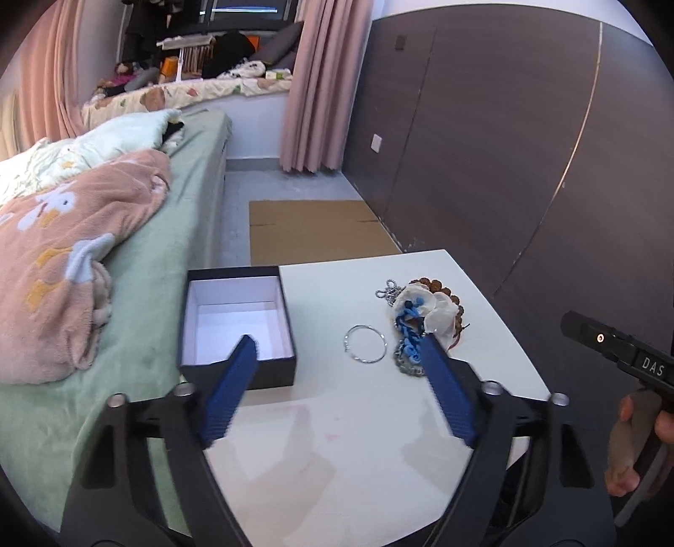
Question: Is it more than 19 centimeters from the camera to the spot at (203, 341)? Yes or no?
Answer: yes

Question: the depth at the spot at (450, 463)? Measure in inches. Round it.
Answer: 8 inches

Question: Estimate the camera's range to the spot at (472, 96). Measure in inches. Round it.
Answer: 27 inches

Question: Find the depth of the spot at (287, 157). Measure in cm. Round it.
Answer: 155 centimeters

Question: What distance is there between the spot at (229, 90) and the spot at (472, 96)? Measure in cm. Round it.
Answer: 138 centimeters

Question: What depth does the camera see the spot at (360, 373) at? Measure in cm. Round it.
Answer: 27 centimeters

